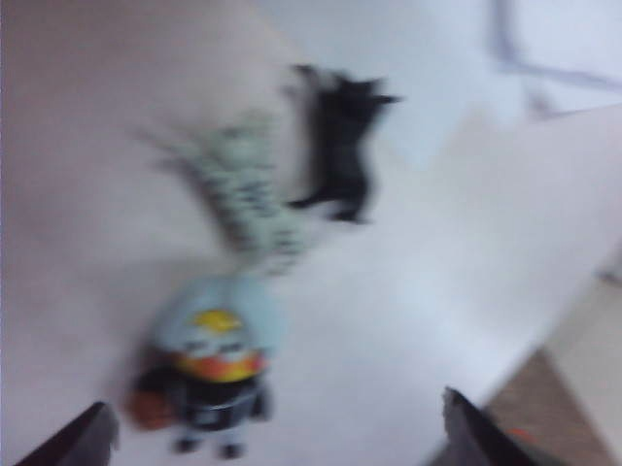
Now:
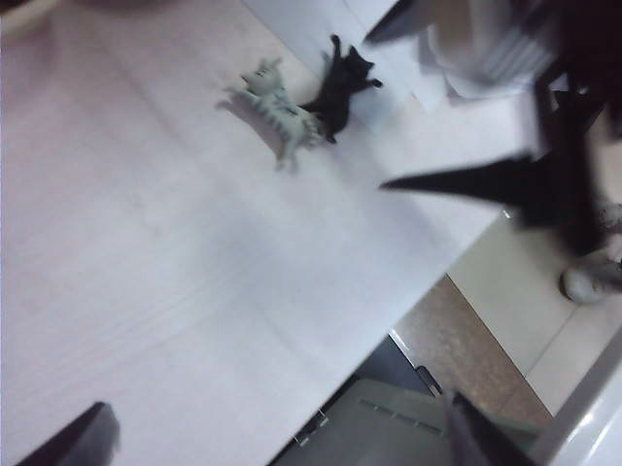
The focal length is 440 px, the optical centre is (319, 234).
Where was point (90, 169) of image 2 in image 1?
out of view
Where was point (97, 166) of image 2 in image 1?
out of view
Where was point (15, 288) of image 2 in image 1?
out of view
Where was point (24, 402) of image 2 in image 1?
out of view
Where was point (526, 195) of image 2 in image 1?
moved
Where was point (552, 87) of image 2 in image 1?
out of view
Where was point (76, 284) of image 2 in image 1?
out of view
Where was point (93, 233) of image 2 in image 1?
out of view
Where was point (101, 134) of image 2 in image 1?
out of view
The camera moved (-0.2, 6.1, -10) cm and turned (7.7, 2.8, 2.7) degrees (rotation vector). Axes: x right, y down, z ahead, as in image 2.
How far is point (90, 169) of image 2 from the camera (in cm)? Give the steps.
Same point in image 1: out of view, so can't triangulate
Depth by eye ≈ 22.6 cm
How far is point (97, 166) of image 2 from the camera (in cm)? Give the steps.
Same point in image 1: out of view, so can't triangulate
Depth by eye ≈ 22.7 cm
